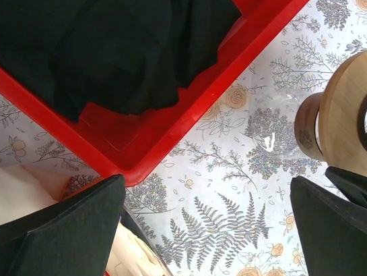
Of the spot at (139, 81) and the spot at (341, 123), the one with the larger depth is the spot at (139, 81).
Looking at the spot at (284, 166) and the red tray at pixel (147, 160), the camera sits closer to the red tray at pixel (147, 160).
Comparing the spot at (27, 94) and the spot at (337, 24), the smaller distance from the camera belongs to the spot at (27, 94).
The spot at (341, 123) and the red tray at pixel (147, 160) sit about 16 cm from each other.
The distance between the camera and the spot at (300, 160) comes out to 38 cm.
Measured from the camera, the spot at (303, 51) is 37 cm away.
Between the spot at (139, 81) and the spot at (303, 51), the distance is 24 cm.
The distance from the spot at (337, 24) to the spot at (27, 94) is 38 cm.
